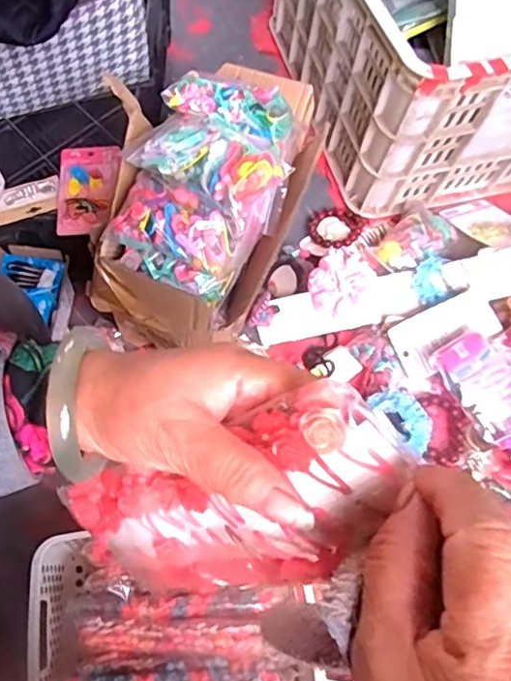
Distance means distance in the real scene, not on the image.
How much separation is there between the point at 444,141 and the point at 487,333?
26.8 centimetres

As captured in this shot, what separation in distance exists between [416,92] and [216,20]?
0.567 meters

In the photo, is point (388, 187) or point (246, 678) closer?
point (246, 678)

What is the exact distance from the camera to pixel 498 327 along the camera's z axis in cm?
88.8

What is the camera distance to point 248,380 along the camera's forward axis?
26.4 cm

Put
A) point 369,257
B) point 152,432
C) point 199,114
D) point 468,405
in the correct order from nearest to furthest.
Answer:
point 152,432 → point 199,114 → point 468,405 → point 369,257

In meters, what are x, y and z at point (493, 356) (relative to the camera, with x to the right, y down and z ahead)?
(0.293, 0.012, 0.834)

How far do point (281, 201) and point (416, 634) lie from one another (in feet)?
1.700

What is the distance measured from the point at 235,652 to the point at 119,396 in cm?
50.7

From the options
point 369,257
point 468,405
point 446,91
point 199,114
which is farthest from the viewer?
point 369,257

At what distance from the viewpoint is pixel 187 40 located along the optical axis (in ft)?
3.569

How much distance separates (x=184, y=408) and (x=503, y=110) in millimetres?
734

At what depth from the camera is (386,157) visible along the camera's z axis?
2.778 ft

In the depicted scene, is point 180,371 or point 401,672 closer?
point 401,672

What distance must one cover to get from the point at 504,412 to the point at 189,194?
0.491 m

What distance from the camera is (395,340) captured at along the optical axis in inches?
34.08

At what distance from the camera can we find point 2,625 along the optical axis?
2.335 ft

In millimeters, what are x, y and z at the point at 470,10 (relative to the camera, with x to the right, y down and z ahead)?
(262, -415, 757)

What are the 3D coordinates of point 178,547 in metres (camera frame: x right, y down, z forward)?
(-0.045, 0.111, 0.339)

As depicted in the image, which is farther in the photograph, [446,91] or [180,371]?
[446,91]

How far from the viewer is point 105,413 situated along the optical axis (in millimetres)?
256

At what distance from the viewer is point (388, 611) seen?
214 millimetres

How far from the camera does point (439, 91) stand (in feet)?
2.372
